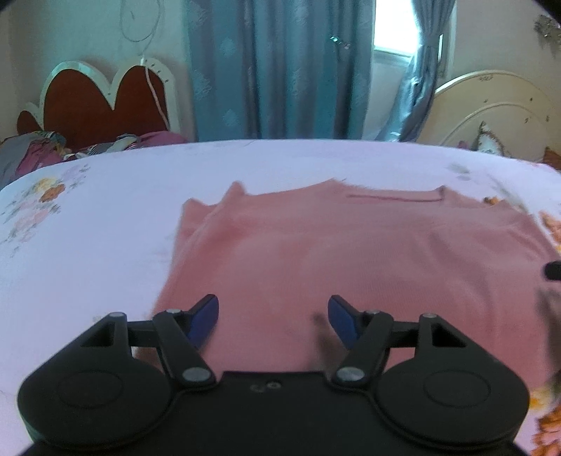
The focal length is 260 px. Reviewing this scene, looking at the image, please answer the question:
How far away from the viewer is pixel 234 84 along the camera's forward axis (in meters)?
1.03

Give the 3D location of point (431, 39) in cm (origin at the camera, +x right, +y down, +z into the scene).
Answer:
(74.4, -94.1, 80.6)

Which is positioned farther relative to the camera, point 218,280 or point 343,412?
point 218,280

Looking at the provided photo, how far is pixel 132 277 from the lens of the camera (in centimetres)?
20.6

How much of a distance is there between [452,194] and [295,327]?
0.998 feet

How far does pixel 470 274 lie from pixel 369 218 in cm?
11.8

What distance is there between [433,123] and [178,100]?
134.0 centimetres

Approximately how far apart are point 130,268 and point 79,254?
0.08 m

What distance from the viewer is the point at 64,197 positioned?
319 millimetres

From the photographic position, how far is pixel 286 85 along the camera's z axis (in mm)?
1065

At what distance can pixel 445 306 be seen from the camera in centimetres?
16.1

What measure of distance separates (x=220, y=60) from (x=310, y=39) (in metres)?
0.41

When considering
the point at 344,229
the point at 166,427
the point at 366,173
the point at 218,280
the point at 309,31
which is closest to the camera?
the point at 166,427

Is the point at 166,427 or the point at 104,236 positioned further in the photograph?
the point at 104,236

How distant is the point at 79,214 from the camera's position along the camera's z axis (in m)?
0.28

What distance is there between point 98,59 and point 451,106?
1.93 m

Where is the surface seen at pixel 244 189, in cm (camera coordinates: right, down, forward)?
(-3.5, -5.5, 29.9)

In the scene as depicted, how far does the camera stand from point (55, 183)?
35.9 centimetres

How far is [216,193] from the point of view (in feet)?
1.02

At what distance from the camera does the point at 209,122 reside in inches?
45.22

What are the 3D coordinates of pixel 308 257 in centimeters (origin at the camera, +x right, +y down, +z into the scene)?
(2.6, 1.7, 20.9)

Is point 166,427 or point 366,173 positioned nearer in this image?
point 166,427

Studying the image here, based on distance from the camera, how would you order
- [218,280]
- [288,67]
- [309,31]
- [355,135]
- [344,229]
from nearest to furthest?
[218,280] < [344,229] < [309,31] < [288,67] < [355,135]
